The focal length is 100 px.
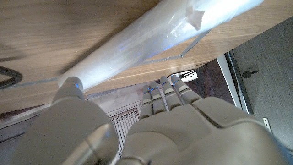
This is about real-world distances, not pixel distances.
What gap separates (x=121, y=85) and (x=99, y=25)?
0.36 m

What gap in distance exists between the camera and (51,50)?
0.471ft

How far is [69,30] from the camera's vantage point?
0.12 meters

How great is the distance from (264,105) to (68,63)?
2.08 meters

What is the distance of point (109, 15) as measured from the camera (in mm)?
114

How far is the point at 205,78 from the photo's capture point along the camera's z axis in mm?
635

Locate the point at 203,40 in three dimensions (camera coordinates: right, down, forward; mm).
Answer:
(140, -98, 241)

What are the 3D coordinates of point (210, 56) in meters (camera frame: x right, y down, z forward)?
(0.249, -0.102, 0.390)

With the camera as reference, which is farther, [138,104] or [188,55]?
[138,104]

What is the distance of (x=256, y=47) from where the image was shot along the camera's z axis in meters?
1.27

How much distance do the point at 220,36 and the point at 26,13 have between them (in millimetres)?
327

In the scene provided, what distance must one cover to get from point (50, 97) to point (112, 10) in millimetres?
431

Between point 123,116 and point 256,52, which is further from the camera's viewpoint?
point 256,52

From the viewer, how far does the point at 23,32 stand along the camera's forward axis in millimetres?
108

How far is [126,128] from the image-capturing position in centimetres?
50.0

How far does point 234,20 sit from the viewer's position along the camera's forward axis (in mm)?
189

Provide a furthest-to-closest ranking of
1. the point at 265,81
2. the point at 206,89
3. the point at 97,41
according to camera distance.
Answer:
the point at 265,81
the point at 206,89
the point at 97,41
